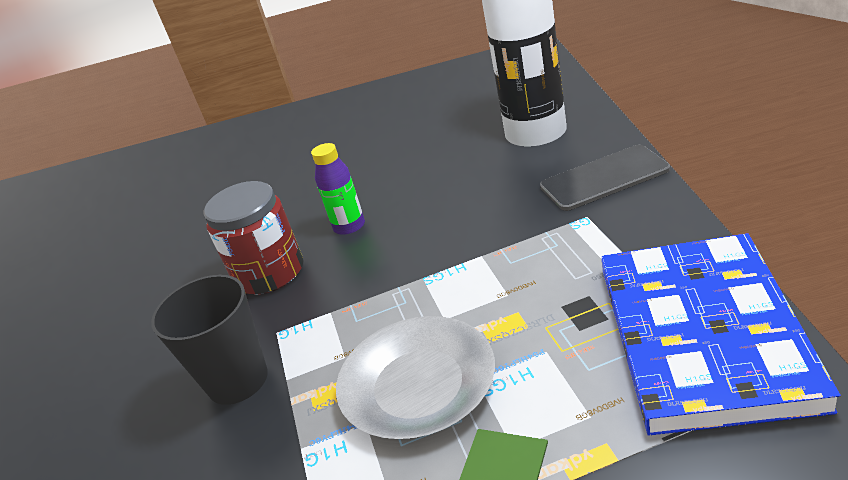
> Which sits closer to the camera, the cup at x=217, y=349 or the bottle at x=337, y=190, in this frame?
cup
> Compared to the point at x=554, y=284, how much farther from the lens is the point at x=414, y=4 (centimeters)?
360.5
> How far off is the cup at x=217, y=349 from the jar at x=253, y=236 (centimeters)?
17.5
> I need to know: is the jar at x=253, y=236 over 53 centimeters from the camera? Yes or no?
Yes.
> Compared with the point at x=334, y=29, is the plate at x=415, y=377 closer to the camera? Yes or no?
Yes.
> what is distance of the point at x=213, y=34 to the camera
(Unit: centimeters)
261.4
